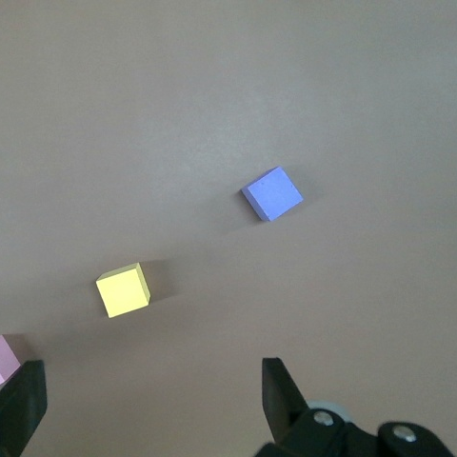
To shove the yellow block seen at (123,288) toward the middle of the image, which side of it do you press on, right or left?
left
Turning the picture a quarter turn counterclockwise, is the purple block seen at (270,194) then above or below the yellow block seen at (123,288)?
above
